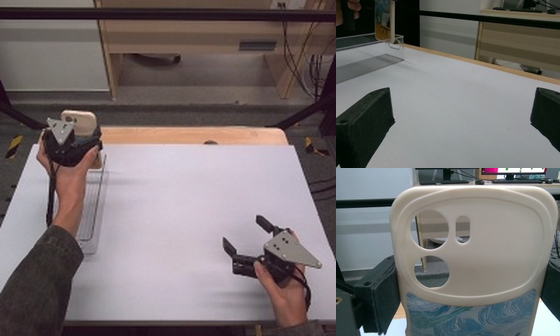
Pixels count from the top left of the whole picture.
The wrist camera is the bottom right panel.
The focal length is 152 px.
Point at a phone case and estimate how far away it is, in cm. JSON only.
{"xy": [473, 255], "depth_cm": 7.5}
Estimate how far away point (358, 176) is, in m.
1.021
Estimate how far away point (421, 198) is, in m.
0.066
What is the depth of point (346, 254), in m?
1.260
